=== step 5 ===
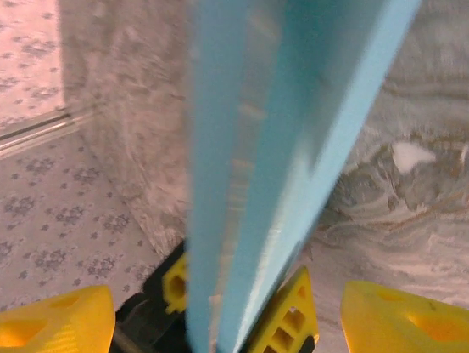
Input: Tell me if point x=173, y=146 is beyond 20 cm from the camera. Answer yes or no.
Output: yes
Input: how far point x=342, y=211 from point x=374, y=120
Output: 7.4 cm
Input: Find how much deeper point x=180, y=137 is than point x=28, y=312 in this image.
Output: 28.5 cm
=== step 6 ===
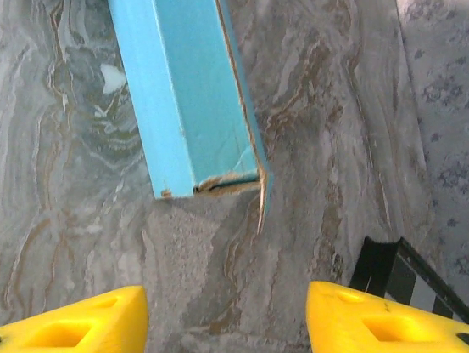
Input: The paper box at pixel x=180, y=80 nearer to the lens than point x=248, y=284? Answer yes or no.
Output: yes
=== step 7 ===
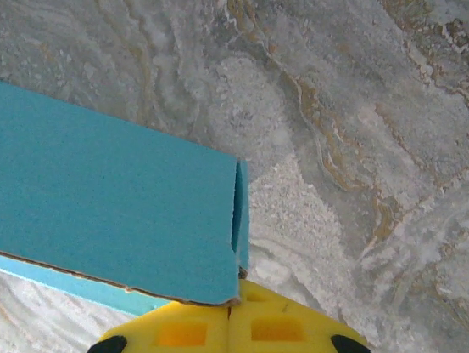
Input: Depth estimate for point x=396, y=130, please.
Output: 23.3 cm
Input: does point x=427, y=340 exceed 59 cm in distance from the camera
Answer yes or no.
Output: no
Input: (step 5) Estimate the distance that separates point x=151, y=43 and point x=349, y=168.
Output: 22.6 cm
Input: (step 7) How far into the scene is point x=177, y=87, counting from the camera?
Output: 22.4 cm
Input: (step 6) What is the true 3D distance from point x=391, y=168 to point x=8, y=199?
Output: 39.5 cm
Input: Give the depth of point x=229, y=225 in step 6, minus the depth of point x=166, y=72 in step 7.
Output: 4.8 cm
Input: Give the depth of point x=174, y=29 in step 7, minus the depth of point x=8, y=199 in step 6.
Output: 3.4 cm
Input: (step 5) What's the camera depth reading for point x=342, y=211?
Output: 23.5 cm
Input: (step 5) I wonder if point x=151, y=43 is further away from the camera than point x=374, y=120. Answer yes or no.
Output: yes
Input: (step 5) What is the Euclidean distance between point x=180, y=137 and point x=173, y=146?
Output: 2.8 cm
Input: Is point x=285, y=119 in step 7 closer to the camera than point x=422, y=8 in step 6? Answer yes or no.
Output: yes
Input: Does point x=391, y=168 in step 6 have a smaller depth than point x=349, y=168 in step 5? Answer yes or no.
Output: no
